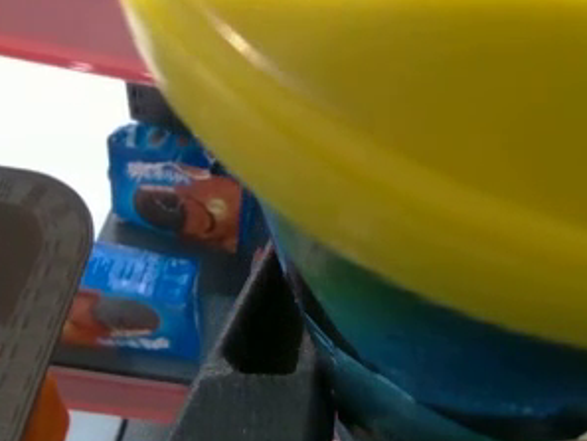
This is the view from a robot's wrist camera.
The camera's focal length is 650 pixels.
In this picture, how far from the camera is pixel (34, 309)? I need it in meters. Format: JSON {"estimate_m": 0.255}
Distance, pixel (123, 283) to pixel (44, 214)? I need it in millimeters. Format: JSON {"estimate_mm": 258}
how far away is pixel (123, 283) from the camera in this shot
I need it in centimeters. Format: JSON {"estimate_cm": 52.2}
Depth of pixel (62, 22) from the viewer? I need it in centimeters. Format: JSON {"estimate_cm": 27.3}
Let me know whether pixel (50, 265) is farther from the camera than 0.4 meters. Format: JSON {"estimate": false}
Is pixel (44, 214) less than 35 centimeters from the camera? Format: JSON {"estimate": true}
